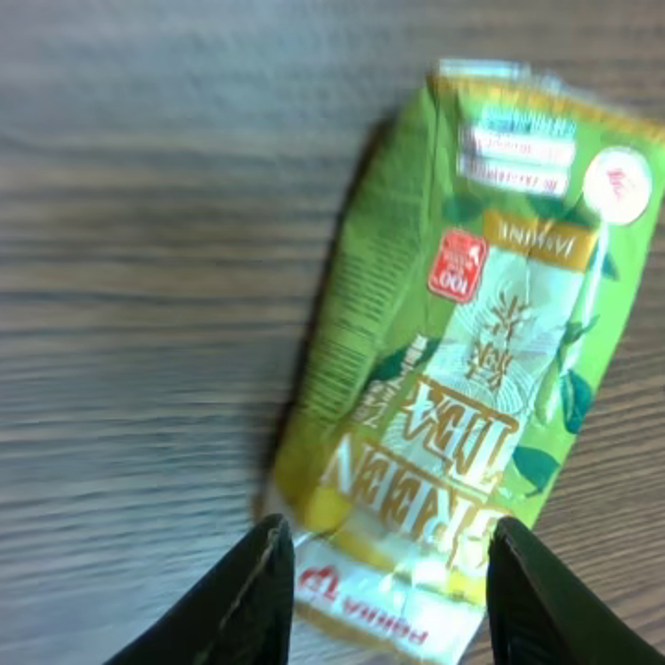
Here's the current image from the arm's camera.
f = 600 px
wrist cam up-down from the tool axis to the green packet located at <494, 241>:
0.035m up
wrist cam up-down from the tool axis to the white round badge:
0.047m up
the white round badge horizontal side vs hand:
right
